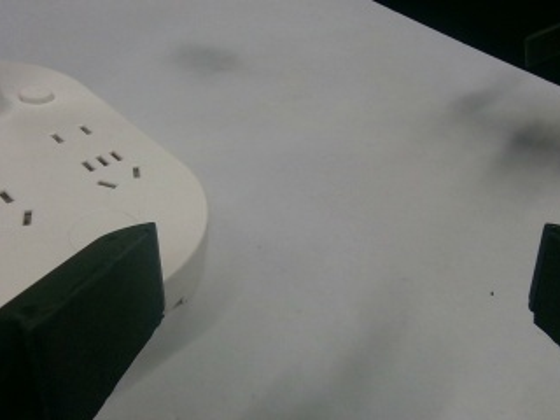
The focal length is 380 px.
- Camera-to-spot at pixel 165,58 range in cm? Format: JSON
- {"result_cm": 31.8}
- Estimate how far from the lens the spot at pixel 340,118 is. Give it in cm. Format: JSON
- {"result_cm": 30.6}
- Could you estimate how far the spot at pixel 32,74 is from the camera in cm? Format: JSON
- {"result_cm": 21.2}
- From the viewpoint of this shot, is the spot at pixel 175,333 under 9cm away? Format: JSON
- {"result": false}
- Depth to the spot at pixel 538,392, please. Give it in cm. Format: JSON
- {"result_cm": 16.4}
